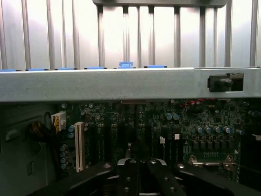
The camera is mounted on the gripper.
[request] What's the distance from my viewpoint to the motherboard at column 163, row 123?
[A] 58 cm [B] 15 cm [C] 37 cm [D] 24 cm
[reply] D
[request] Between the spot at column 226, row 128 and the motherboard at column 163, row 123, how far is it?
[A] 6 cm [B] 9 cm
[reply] B
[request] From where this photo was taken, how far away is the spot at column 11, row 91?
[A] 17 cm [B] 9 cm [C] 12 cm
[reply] B
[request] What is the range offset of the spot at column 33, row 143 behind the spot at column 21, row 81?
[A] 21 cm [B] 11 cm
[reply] B
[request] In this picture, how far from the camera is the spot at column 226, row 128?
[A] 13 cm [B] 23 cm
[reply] B
